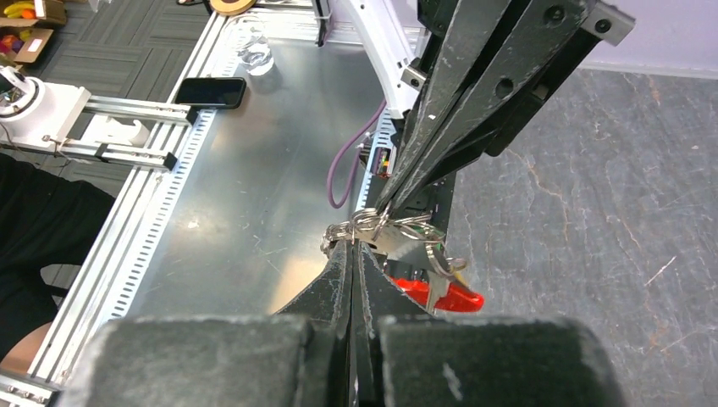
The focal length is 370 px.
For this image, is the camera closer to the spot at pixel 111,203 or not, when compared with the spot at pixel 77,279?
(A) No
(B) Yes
A
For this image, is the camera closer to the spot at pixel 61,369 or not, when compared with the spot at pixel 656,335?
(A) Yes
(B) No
B
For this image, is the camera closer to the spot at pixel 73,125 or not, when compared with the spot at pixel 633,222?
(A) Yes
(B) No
B
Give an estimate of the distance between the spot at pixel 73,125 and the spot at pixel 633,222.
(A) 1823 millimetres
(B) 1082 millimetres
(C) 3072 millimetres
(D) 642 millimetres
B
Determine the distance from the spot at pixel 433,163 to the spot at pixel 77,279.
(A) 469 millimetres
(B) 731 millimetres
B
